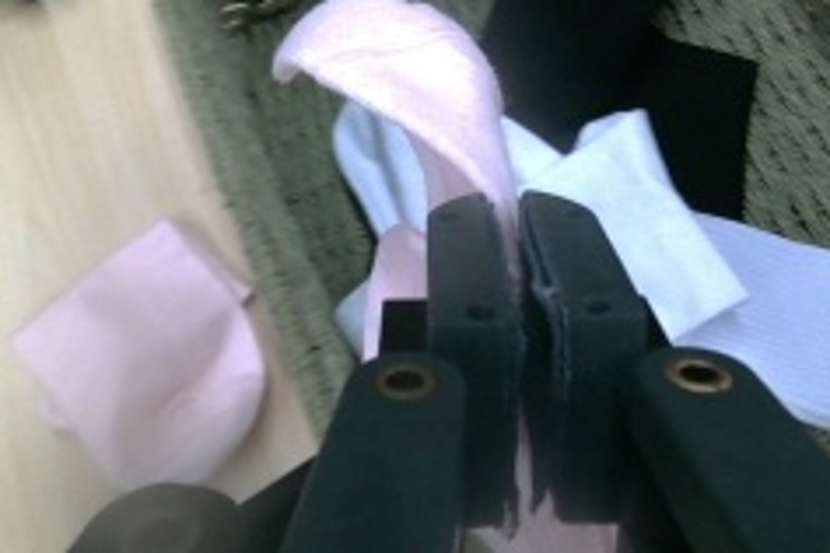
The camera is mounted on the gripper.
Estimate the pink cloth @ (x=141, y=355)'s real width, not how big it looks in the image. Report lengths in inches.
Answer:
Around 3.7 in
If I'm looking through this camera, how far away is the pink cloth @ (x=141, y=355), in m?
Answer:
Around 0.312 m
